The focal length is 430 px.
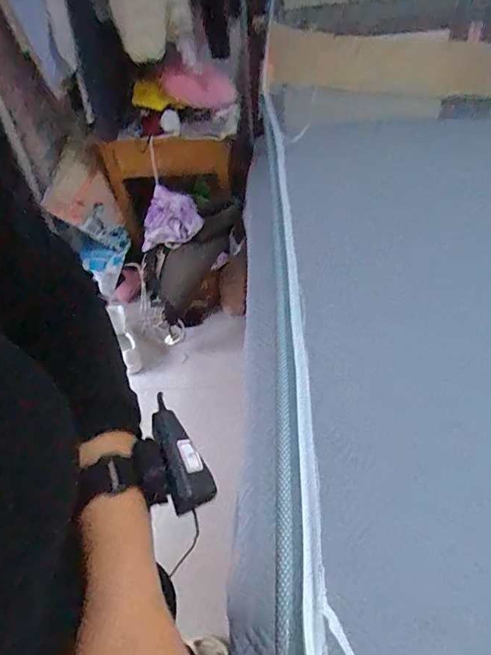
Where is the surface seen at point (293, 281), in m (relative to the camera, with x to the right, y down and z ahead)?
(0.081, -0.079, 0.730)

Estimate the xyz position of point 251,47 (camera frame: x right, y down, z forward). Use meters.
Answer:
(0.023, -1.018, 1.548)

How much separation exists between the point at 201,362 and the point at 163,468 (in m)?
1.520

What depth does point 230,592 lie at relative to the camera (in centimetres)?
74.5

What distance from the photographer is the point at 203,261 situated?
70.82 inches

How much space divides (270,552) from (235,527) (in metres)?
0.110

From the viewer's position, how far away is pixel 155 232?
1.774 metres

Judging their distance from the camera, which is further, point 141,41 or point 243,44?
point 243,44

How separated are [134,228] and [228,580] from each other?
4.690 ft

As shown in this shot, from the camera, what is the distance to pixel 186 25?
4.587ft

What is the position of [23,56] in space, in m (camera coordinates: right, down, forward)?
(-0.759, -0.930, 1.456)

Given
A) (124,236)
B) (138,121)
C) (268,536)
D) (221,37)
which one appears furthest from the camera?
(124,236)

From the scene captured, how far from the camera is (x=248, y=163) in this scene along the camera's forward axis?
1.589m

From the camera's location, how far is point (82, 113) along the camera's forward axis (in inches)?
62.26

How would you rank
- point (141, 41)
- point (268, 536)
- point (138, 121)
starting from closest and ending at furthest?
point (268, 536), point (141, 41), point (138, 121)

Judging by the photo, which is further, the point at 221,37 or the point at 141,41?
the point at 221,37

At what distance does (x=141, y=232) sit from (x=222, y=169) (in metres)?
0.426

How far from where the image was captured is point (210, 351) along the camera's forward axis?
180.9 cm

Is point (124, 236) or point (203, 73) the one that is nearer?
point (203, 73)

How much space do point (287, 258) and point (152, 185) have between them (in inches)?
43.90

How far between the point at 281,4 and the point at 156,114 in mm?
579

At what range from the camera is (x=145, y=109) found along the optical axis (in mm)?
1642

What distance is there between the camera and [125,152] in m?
1.697
